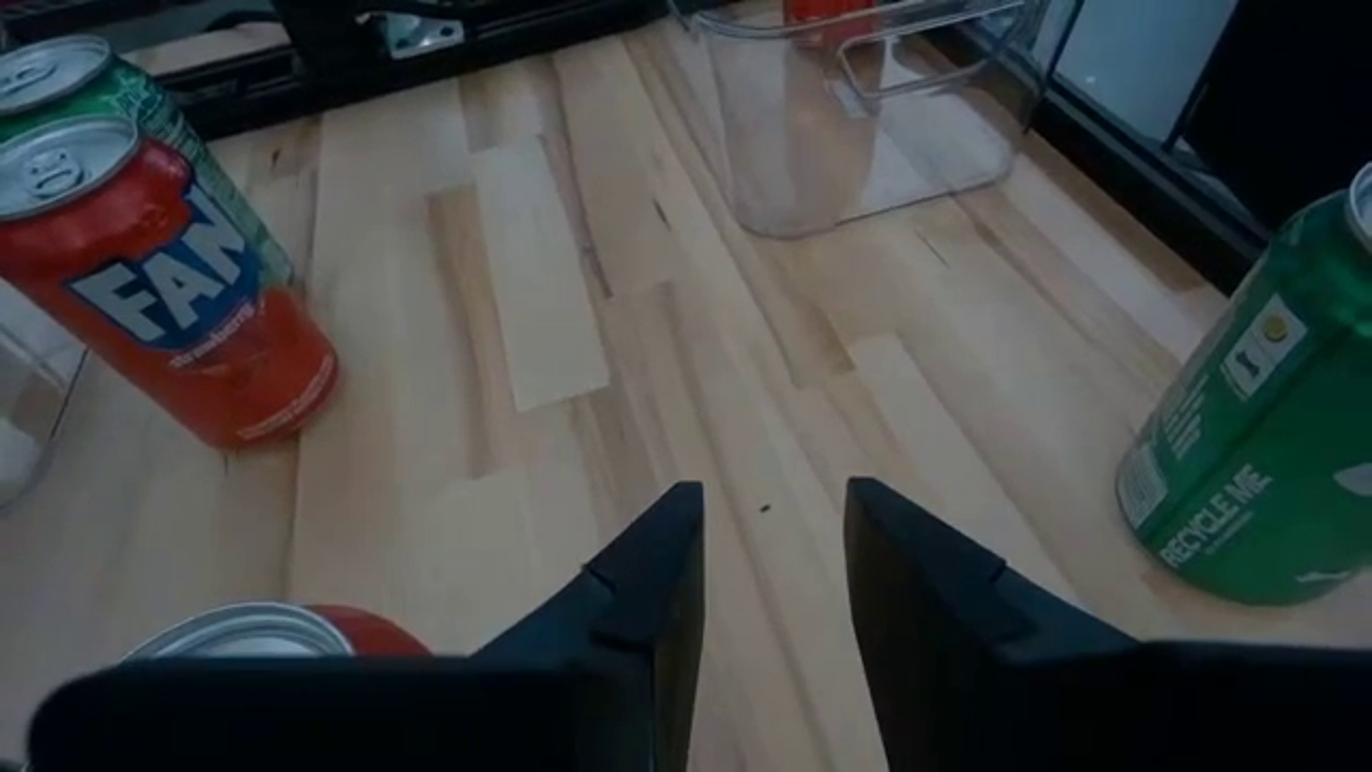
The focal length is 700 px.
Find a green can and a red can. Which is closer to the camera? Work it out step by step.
Green can: pixel (1246, 470), depth ≈ 17.2 cm
Red can: pixel (125, 254), depth ≈ 21.5 cm
Comparison: 17.2 < 21.5
Closer to the camera: green can
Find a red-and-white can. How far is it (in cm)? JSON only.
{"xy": [245, 629], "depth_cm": 11.5}
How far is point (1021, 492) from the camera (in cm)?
24.1
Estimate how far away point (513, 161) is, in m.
0.40
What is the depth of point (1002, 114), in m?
0.31
